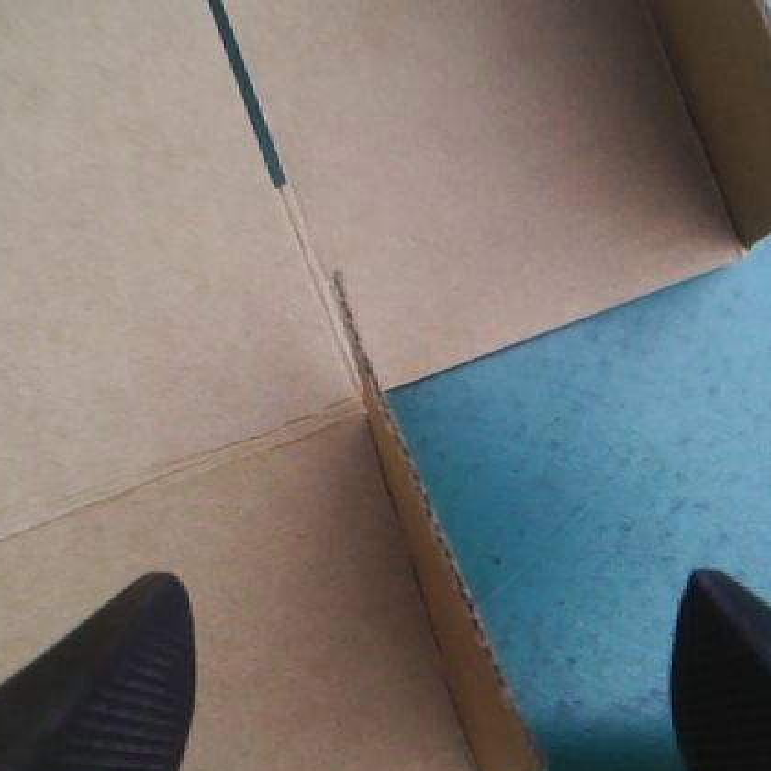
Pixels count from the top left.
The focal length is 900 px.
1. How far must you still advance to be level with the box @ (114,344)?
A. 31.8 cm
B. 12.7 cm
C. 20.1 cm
B
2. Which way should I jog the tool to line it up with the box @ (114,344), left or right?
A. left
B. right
A
